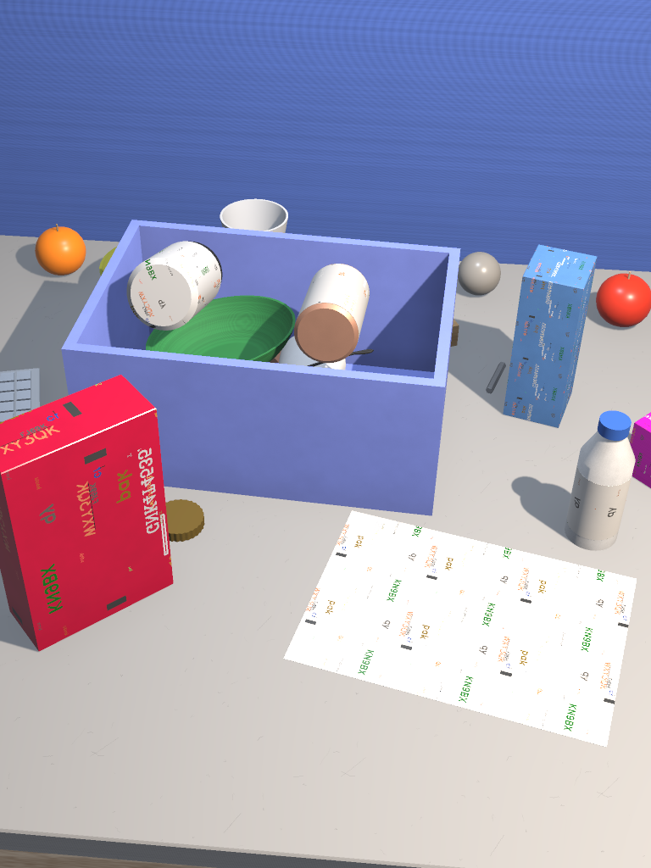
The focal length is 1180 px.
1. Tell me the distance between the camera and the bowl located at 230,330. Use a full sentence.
From the look of it, the bowl located at 230,330 is 134.2 centimeters from the camera.
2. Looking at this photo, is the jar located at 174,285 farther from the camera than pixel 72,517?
Yes
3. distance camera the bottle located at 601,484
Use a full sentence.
Looking through the camera, the bottle located at 601,484 is about 114.9 centimeters away.
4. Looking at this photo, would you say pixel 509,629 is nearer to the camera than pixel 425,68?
Yes
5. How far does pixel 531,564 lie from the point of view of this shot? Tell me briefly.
Pixel 531,564 is at a depth of 119.0 centimeters.
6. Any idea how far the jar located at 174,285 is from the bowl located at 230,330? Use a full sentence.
Going straight from the jar located at 174,285 to the bowl located at 230,330 covers 13.7 centimeters.
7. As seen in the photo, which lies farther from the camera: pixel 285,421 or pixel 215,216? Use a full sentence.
Of pixel 285,421 and pixel 215,216, the more remote from the camera is pixel 215,216.
